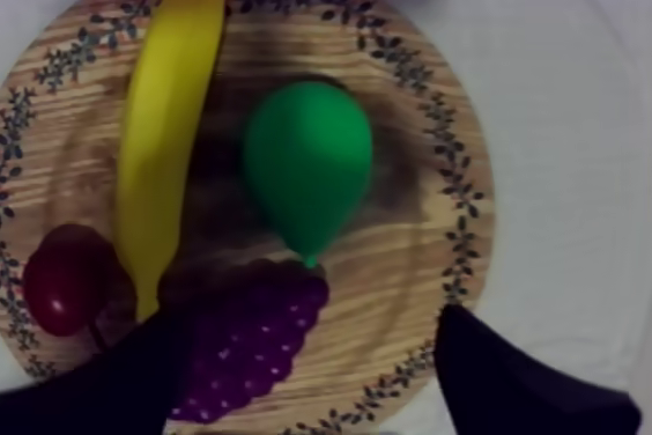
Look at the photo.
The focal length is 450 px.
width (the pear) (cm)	6.2
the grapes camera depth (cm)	21.4
